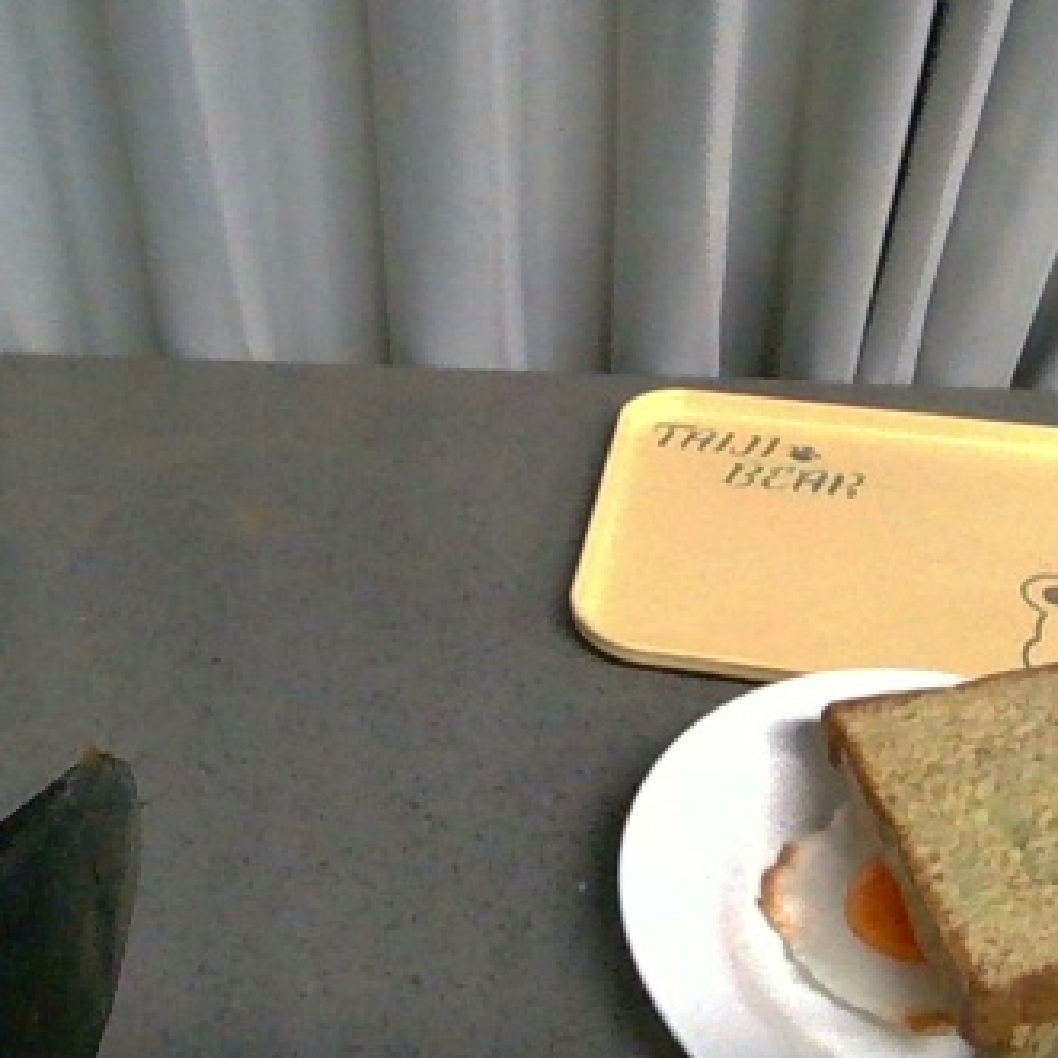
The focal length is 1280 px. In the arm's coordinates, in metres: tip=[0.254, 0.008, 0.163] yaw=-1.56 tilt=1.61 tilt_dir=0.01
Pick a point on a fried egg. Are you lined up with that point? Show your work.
Fried egg: at (848, 915)
Where the gripper would land if lowered straight down: below the picture
Error right in the picture ≈ 0.096 m
Error up in the picture ≈ 0.209 m
Picture right, in the arm's axes = (cos(yaw), sin(yaw)) = (cos(-1.56), sin(-1.56)) = (0.011, -1.000)
Picture up, in the arm's axes = (-sin(yaw), cos(yaw)) = (1.000, 0.011)
Move = error right × picture right + error up × picture up = 0.096 × (0.011, -1.000) + 0.209 × (1.000, 0.011) = (0.210, -0.094) m
Goal = tip + move = (0.254, 0.008) + (0.210, -0.094) = (0.464, -0.086) m
Length of the move = √(0.210² + (-0.094)²) = 0.230 m
Lined up (within 0.02 m)? 0.230 ≥ 0.02, so no
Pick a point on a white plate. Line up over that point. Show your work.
White plate: at (736, 976)
Where the gripper would land if lowered straight down: below the picture
Error right in the picture ≈ 0.060 m
Error up in the picture ≈ 0.187 m
Picture right, in the arm's axes = (cos(yaw), sin(yaw)) = (cos(-1.56), sin(-1.56)) = (0.011, -1.000)
Picture up, in the arm's axes = (-sin(yaw), cos(yaw)) = (1.000, 0.011)
Move = error right × picture right + error up × picture up = 0.060 × (0.011, -1.000) + 0.187 × (1.000, 0.011) = (0.188, -0.058) m
Goal = tip + move = (0.254, 0.008) + (0.188, -0.058) = (0.442, -0.050) m
Length of the move = √(0.188² + (-0.058)²) = 0.197 m
Already lined up (within 0.02 m)? 0.197 ≥ 0.02, so no
